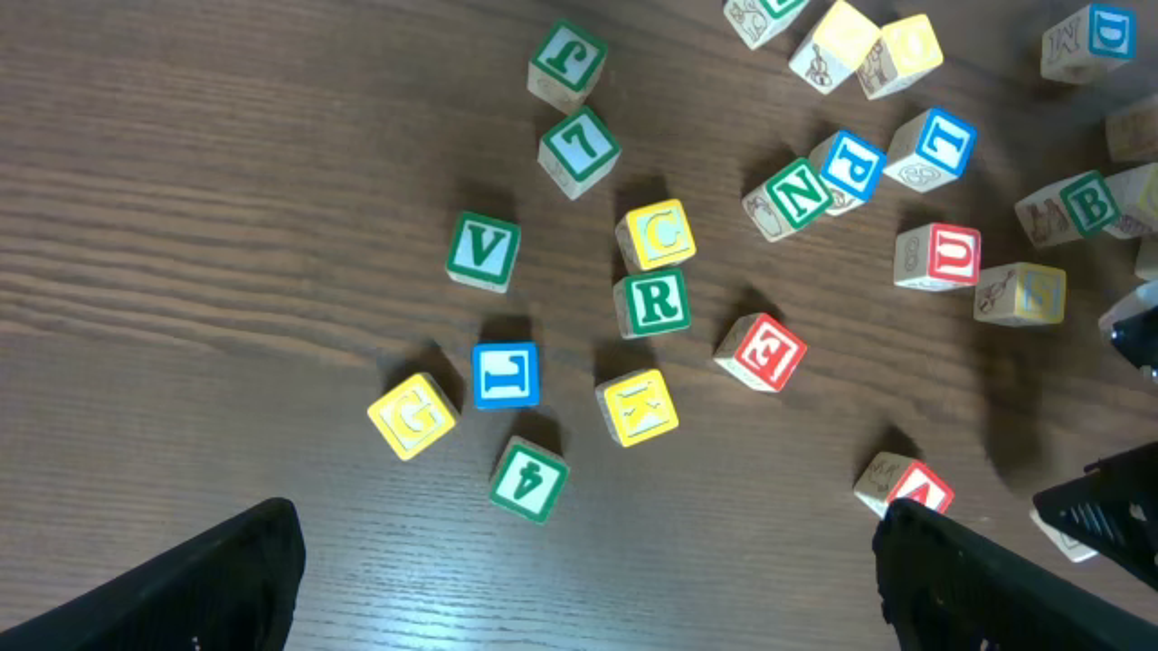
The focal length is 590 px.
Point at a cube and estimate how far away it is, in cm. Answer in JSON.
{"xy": [411, 413], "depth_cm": 27.1}
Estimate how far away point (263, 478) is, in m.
0.288
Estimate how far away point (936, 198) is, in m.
0.346
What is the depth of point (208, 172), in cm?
29.5
